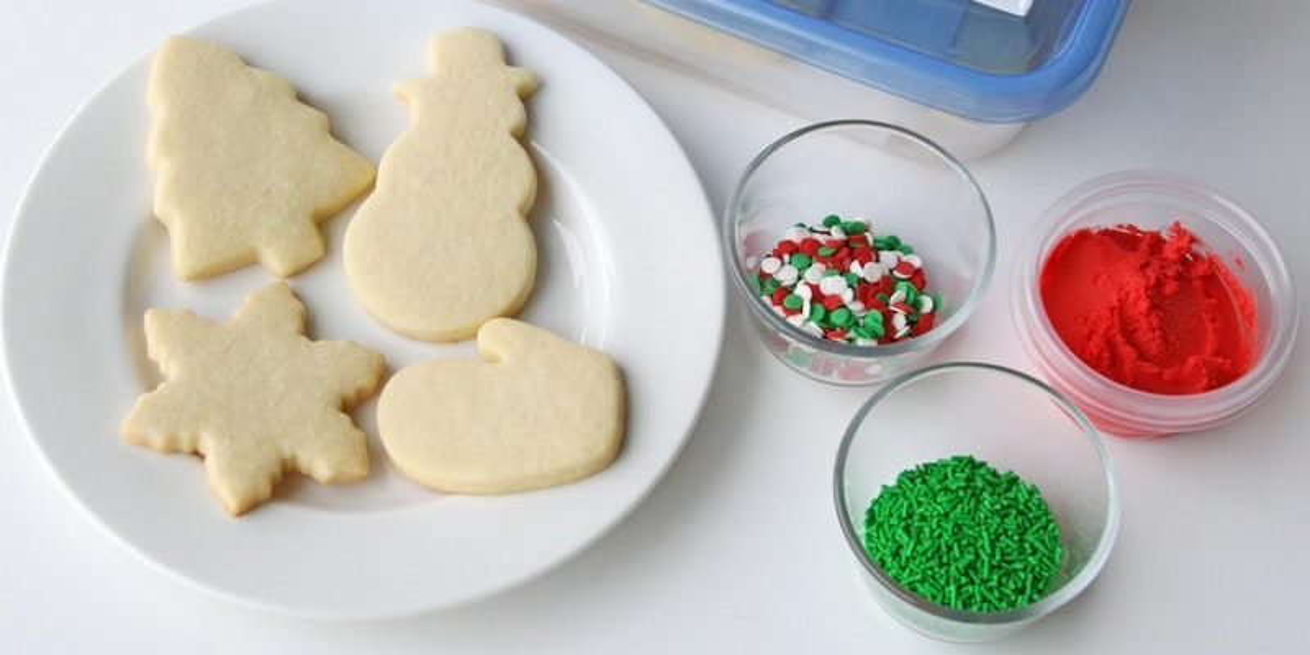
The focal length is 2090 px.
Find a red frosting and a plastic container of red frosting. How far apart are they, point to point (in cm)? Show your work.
Red frosting: at (1150, 308), depth ≈ 66.6 cm
Plastic container of red frosting: at (1156, 302), depth ≈ 67.0 cm
Offset across the image ≈ 0.4 cm
Depth offset = 67.0 - 66.6 = 0.4 cm
Straight-line distance = sqrt(offset across the image^2 + depth offset^2) = sqrt(0.4^2 + 0.4^2) = 0.6 cm
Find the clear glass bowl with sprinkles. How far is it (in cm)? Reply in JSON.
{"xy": [975, 500], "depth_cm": 63.7}
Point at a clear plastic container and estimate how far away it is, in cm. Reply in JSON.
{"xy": [1219, 239], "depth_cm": 69.2}
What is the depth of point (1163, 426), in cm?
65.6
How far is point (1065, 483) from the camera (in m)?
0.66
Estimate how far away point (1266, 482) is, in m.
0.67
